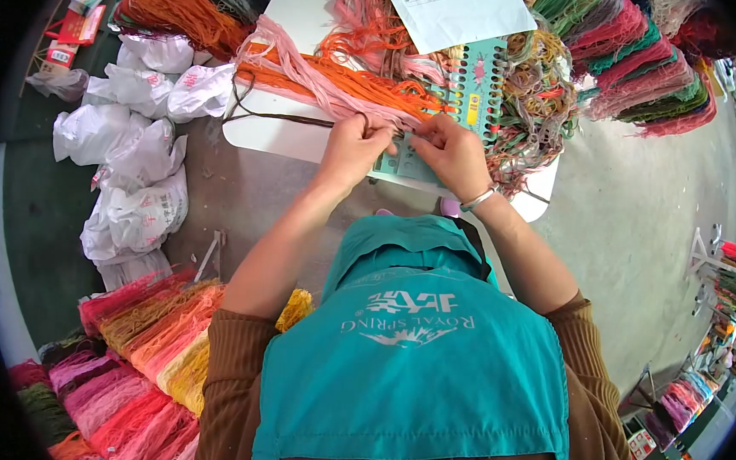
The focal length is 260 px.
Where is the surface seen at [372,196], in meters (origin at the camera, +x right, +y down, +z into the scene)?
(0.023, -0.166, 1.300)

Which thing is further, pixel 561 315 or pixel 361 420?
pixel 561 315

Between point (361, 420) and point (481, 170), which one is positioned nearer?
point (361, 420)

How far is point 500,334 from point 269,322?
280 millimetres

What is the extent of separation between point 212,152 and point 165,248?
81.9 centimetres

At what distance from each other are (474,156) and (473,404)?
267 mm

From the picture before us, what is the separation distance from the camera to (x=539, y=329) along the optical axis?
0.601ft

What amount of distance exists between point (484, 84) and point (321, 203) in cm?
29.0

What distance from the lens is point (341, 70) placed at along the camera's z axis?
344 mm

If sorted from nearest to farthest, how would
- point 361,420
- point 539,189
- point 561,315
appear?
1. point 361,420
2. point 561,315
3. point 539,189

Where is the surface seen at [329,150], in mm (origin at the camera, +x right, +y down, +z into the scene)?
(-47, -96, 305)

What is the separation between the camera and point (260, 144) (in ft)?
1.297

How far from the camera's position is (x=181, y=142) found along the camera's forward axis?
134.8 cm

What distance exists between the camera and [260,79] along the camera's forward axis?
369 mm

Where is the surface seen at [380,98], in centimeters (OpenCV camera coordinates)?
(1.5, -19.0, 34.3)

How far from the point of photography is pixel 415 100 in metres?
0.340

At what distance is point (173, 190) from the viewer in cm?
131.8

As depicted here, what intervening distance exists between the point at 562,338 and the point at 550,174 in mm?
260

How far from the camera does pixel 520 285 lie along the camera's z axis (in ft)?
0.977

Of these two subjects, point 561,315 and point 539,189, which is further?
point 539,189

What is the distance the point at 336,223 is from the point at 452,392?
1188 millimetres

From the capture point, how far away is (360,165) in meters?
0.299

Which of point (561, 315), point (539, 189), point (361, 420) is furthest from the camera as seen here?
point (539, 189)
